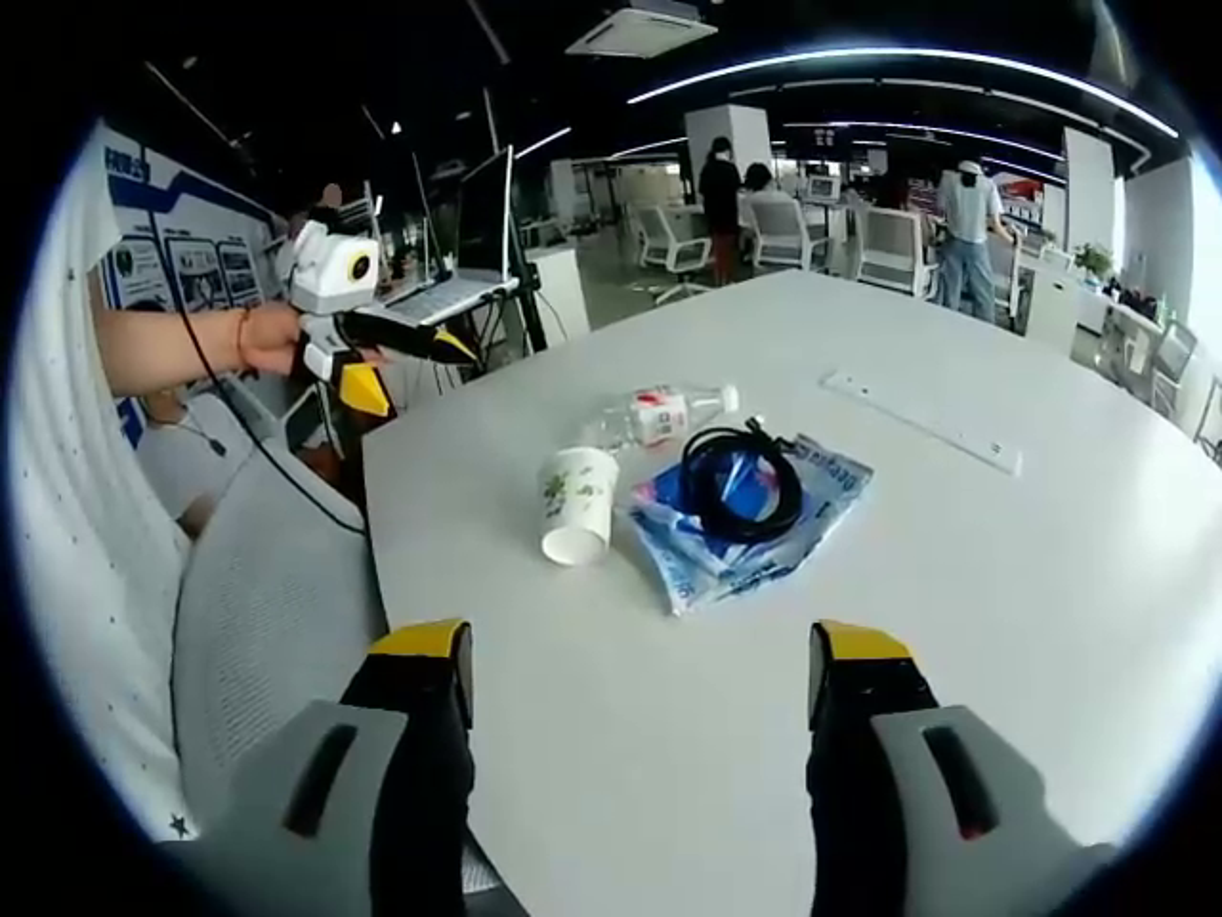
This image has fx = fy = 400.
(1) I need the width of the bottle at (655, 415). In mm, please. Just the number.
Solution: 56
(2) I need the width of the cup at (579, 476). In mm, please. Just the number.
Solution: 56
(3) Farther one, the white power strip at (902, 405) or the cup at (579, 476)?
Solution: white power strip
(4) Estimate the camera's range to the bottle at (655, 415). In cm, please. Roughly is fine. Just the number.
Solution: 41
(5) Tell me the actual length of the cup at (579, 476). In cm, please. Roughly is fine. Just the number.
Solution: 10
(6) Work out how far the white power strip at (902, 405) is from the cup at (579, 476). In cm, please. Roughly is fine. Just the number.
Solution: 41
